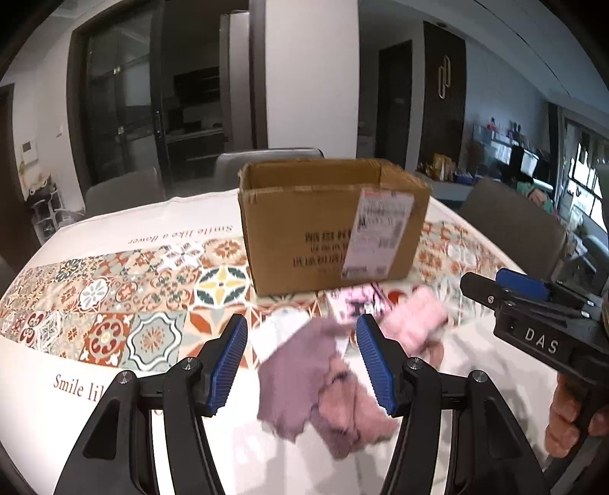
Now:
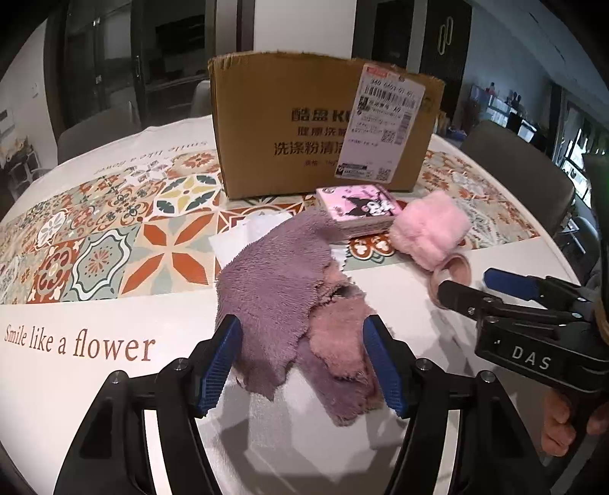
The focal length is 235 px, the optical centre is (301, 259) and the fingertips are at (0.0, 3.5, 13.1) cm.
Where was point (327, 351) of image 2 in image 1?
[329, 414]
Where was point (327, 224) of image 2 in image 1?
[332, 327]
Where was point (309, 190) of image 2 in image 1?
[320, 288]
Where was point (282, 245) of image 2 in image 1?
[301, 346]
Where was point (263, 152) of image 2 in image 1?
[284, 264]
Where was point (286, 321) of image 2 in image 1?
[304, 396]
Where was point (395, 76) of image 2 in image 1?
[388, 195]
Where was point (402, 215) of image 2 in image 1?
[387, 318]
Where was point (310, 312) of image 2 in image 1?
[319, 390]
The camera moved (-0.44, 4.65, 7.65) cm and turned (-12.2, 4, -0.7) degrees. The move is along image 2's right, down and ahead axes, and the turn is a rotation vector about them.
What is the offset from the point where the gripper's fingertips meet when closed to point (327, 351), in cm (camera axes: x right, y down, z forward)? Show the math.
Same point in image 1: (329, 414)
Lens distortion: too large to triangulate
Depth ≈ 12.0 cm
Right of the camera ≈ 1.4 cm
Down from the camera ≈ 5.0 cm
From the fingertips = (right, down, depth) − fingertips = (1.4, 5.0, 12.0) − (0.0, 3.5, 13.1) = (1.4, 1.5, -1.1) cm
Would the fingertips close on that exact spot? maybe
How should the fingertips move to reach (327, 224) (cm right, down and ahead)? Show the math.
Same point in image 1: (332, 327)
Lens distortion: too large to triangulate
Depth ≈ 18.0 cm
Right of the camera = (x − centre x) × depth ÷ focal length = (327 − 301) × 18.0 ÷ 235 = 2.0 cm
Down from the camera = (y − centre y) × depth ÷ focal length = (224 − 259) × 18.0 ÷ 235 = -2.7 cm
From the fingertips = (right, down, depth) − fingertips = (2.0, -2.7, 18.0) − (0.0, 3.5, 13.1) = (2.0, -6.2, 4.9) cm
Would the fingertips close on that exact spot? no
